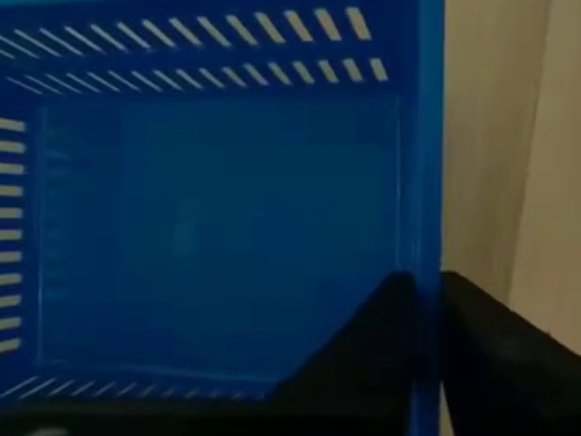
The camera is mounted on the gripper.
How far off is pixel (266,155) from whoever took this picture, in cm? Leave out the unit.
17.8
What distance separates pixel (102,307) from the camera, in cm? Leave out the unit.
19.9
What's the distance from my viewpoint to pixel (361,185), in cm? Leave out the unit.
16.6
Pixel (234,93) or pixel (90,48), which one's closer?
pixel (90,48)
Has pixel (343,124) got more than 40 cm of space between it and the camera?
no
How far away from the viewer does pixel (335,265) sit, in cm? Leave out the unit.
16.9
